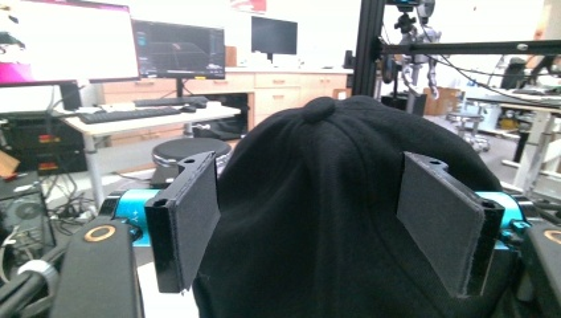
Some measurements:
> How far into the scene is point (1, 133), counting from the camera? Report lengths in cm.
About 206 cm.
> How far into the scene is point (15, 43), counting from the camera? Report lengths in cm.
About 119 cm.
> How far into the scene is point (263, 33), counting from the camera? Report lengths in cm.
About 321 cm.
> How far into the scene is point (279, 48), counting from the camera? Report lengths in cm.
About 336 cm.
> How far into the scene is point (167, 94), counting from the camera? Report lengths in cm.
About 238 cm.
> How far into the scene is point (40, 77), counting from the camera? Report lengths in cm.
About 126 cm.
